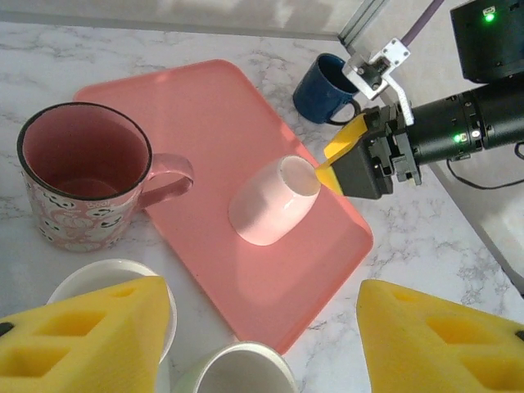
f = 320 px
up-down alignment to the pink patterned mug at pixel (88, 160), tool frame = Down 4.6 cm.
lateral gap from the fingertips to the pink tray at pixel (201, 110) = Left 9.4 cm.
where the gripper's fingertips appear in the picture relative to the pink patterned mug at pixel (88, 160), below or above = Below.
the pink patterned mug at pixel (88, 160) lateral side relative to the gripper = Left.
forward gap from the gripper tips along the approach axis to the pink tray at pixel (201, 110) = 38.7 cm.
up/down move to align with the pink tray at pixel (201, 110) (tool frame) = Down 4.8 cm.
